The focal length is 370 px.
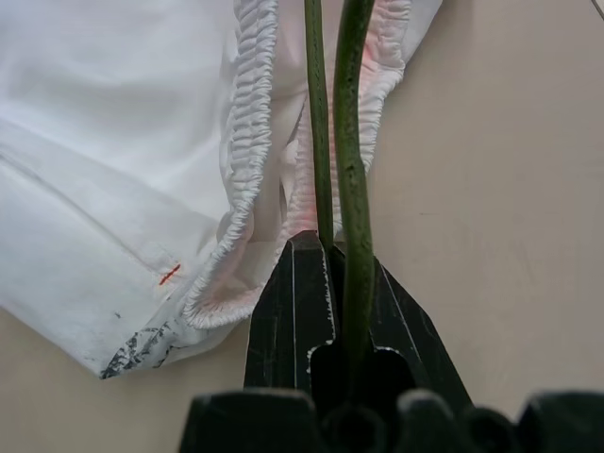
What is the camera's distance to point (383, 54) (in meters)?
0.124

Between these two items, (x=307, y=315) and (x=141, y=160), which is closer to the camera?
(x=307, y=315)

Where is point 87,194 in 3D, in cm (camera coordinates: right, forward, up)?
(-8.3, 14.7, 1.1)

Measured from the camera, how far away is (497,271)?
16.2 centimetres

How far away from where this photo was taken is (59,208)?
0.460 feet

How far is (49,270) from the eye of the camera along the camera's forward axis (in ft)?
0.425

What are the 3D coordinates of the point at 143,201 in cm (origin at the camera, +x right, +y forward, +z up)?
(-5.9, 14.3, 0.8)

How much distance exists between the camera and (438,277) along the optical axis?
0.157m

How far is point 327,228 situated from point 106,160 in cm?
11.3

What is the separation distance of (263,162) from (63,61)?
0.405ft

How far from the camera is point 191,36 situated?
17.6 centimetres

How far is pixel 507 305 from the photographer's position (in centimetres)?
16.0

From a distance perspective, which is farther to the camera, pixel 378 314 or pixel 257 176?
pixel 257 176

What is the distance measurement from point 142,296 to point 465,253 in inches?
5.13

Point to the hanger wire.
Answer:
(353, 142)

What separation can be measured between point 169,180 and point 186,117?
0.107ft

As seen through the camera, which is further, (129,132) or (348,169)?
(129,132)

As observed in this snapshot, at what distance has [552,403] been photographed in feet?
0.160
